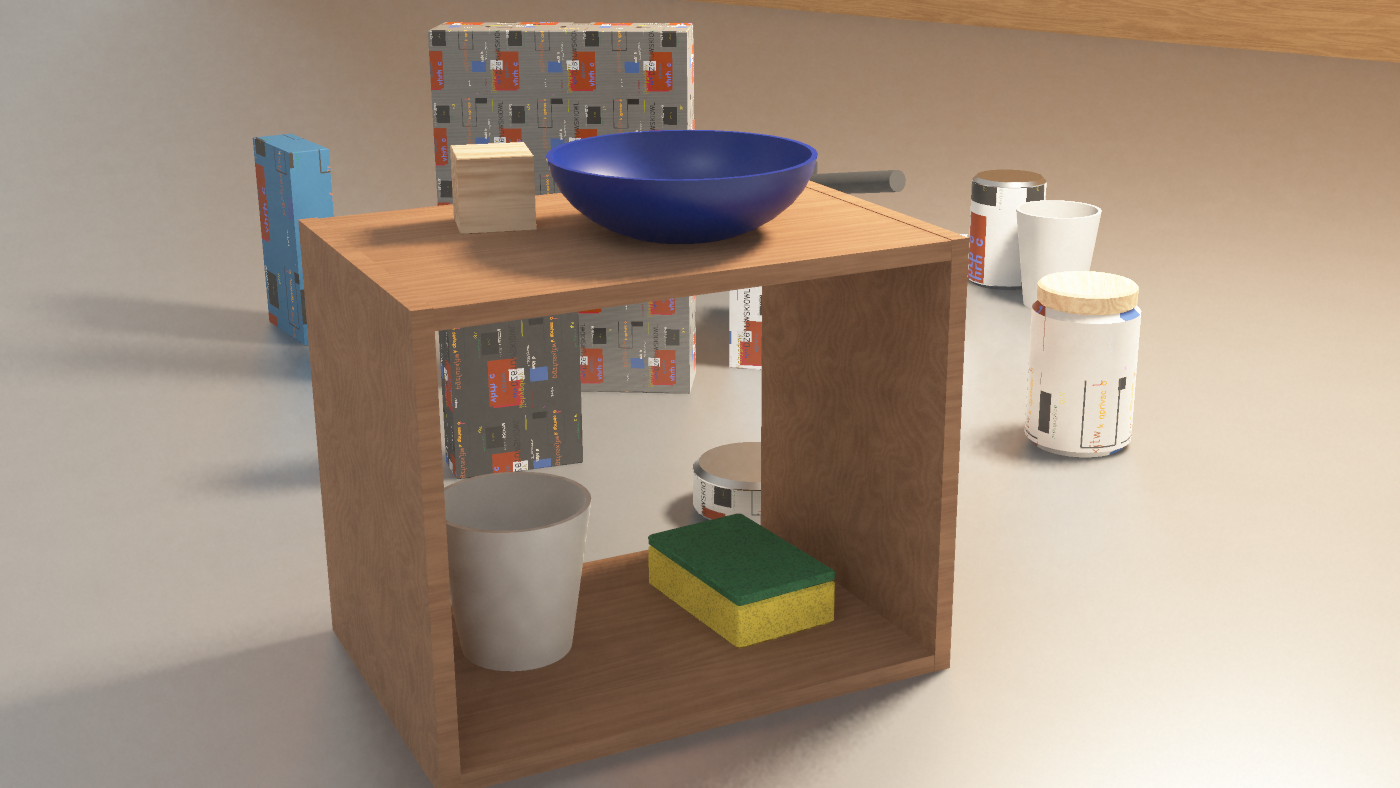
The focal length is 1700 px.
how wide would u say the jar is 0.08 metres
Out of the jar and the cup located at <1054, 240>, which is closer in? the jar
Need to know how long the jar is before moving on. 0.14 metres
